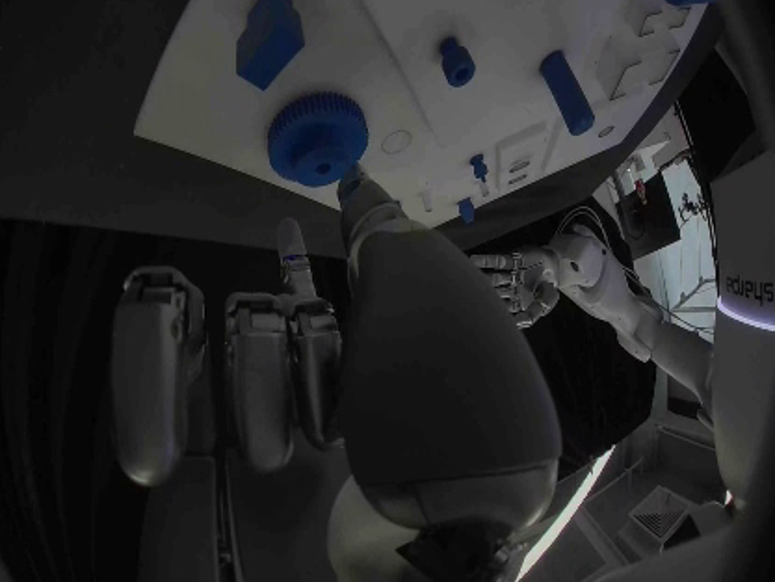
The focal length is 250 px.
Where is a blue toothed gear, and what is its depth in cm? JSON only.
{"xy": [313, 140], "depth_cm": 12.4}
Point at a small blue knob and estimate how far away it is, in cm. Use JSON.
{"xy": [459, 69], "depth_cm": 8.7}
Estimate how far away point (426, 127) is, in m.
0.165
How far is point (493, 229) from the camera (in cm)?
56.7
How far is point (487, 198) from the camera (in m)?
0.334
